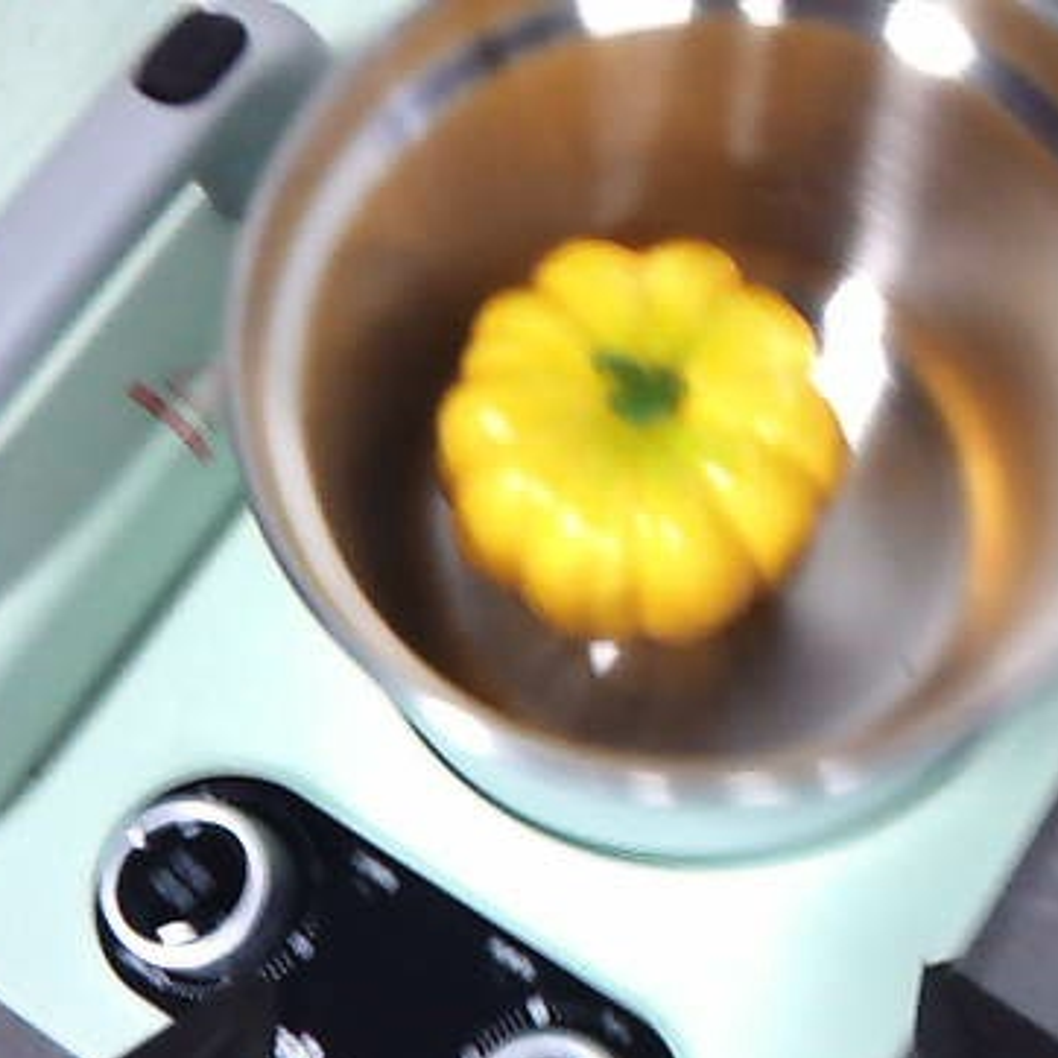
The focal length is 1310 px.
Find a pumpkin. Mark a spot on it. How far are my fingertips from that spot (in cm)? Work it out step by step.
Where the fingertips would meet: pixel (601, 1013), depth ≈ 12.3 cm
Pumpkin: pixel (641, 439), depth ≈ 24.1 cm
Forward = object depth - fingertip depth = 24.1 - 12.3 = 11.8 cm
Right of the fingertips ≈ 0.8 cm
Down from the fingertips ≈ -7.7 cm
Straight-line distance = √(forward² + right² + down²) = √(11.8² + 0.8² + (-7.7)²) = 14.1 cm
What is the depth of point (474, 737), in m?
0.192
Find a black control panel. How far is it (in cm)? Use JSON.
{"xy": [378, 1024], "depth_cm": 26.5}
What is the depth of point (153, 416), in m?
0.267
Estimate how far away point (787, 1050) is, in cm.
26.2
